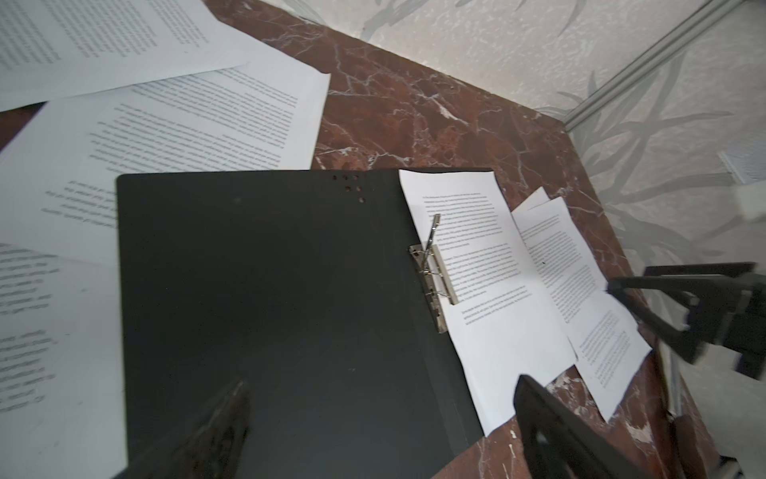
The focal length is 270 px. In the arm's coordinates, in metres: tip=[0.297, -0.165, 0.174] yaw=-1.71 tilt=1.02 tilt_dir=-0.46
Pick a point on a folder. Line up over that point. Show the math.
Folder: pixel (272, 278)
Where the gripper would land: (291, 391)
Error right in the image ≈ -0.029 m
Error up in the image ≈ 0.087 m
Image right, in the arm's axes = (cos(yaw), sin(yaw)) = (cos(-1.71), sin(-1.71)) = (-0.139, -0.990)
Image up, in the arm's axes = (-sin(yaw), cos(yaw)) = (0.990, -0.139)
Move = error right × image right + error up × image up = -0.029 × (-0.139, -0.990) + 0.087 × (0.990, -0.139) = (0.090, 0.017) m
New position = tip + move = (0.297, -0.165) + (0.090, 0.017) = (0.387, -0.148) m
Distance to move = √(0.090² + 0.017²) = 0.092 m
Lined up before moving (within 0.02 m)? 0.092 ≥ 0.02, so no
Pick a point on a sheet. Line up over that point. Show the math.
Sheet: pixel (76, 47)
Where the gripper would land: (291, 391)
Error right in the image ≈ -0.230 m
Error up in the image ≈ 0.265 m
Image right, in the arm's axes = (cos(yaw), sin(yaw)) = (cos(-1.71), sin(-1.71)) = (-0.139, -0.990)
Image up, in the arm's axes = (-sin(yaw), cos(yaw)) = (0.990, -0.139)
Move = error right × image right + error up × image up = -0.230 × (-0.139, -0.990) + 0.265 × (0.990, -0.139) = (0.294, 0.191) m
New position = tip + move = (0.297, -0.165) + (0.294, 0.191) = (0.591, 0.026) m
Distance to move = √(0.294² + 0.191²) = 0.351 m
Lined up before moving (within 0.02 m)? 0.351 ≥ 0.02, so no
